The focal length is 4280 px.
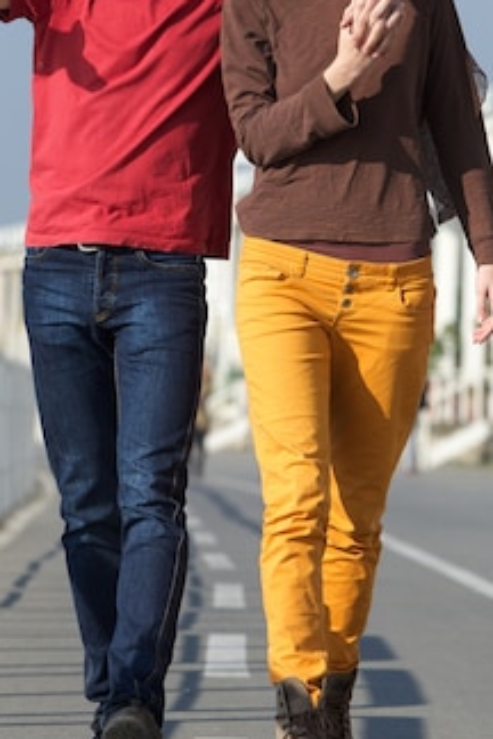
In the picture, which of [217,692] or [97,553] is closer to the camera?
[97,553]

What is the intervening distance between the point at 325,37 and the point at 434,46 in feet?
1.19

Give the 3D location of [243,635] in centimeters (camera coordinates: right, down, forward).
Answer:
(-1, 102, 1655)

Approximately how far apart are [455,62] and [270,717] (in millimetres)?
2648

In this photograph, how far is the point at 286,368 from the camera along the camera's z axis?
9342 mm

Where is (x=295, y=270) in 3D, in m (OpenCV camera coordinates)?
(0.11, -0.22, 9.39)

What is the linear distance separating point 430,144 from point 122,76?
2.37ft

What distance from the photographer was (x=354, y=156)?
9418mm

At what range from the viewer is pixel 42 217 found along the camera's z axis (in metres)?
9.70

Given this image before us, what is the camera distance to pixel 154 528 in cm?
960

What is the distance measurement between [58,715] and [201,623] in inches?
228

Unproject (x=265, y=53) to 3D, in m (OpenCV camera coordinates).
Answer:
(0.04, -0.70, 9.42)

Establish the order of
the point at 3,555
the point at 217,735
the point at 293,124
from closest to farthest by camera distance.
the point at 293,124, the point at 217,735, the point at 3,555

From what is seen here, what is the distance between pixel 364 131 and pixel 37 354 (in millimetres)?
955

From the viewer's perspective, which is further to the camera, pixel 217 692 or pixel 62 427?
pixel 217 692

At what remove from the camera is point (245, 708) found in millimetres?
12093

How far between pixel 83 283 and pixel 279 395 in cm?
62

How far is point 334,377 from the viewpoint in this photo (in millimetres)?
9623

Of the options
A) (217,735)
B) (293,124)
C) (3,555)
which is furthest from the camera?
(3,555)

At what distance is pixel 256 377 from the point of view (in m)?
9.36

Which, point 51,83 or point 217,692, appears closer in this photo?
point 51,83

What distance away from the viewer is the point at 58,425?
9813 millimetres

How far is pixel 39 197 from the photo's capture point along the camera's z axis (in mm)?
9777
